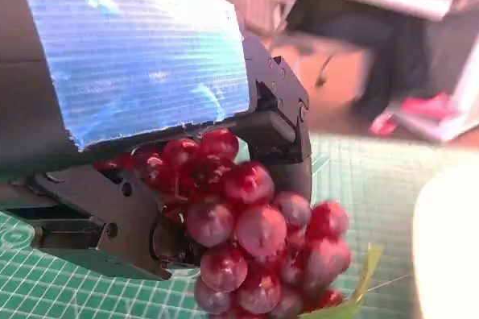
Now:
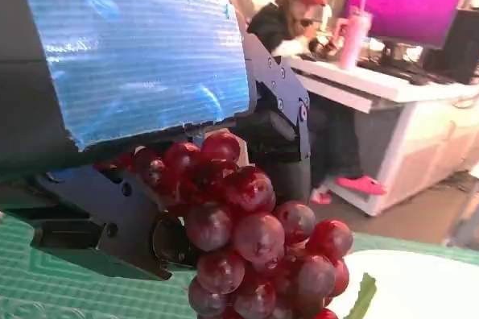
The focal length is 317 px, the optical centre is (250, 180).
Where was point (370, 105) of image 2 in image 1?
[447, 9]
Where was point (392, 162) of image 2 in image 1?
[473, 76]
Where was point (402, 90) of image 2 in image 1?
out of view
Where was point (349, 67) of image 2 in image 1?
out of view
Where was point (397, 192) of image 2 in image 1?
[477, 112]
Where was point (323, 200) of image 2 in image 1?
[385, 130]
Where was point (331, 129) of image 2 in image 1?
[395, 45]
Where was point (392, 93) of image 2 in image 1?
out of view
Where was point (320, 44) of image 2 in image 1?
out of view
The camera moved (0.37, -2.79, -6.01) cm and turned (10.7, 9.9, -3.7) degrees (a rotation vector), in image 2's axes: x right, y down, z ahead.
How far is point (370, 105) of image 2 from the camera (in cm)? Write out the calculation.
In image 1: (447, 9)
Lens distortion: small
Corrected for the turn = (447, 9) rotated by (-10.7, -9.9, 3.7) degrees = (374, 99)
Parallax in y = 99 - 105 = -6 px, too small to triangulate
Depth ≈ 148.3 cm
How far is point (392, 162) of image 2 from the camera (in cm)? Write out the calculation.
In image 1: (473, 76)
Lens distortion: small
Corrected for the turn = (473, 76) rotated by (-10.7, -9.9, 3.7) degrees = (397, 156)
Parallax in y = 156 - 162 = -6 px, too small to triangulate
Depth ≈ 163.0 cm
